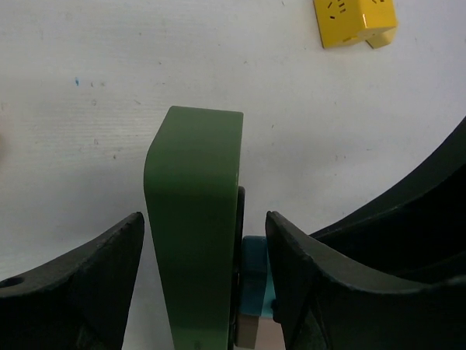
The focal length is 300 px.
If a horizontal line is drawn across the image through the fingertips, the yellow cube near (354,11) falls above it.
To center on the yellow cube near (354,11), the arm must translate right.
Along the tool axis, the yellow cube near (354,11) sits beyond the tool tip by 245 mm.
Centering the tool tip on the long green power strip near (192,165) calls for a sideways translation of 1 mm left.
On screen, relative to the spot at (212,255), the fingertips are higher.
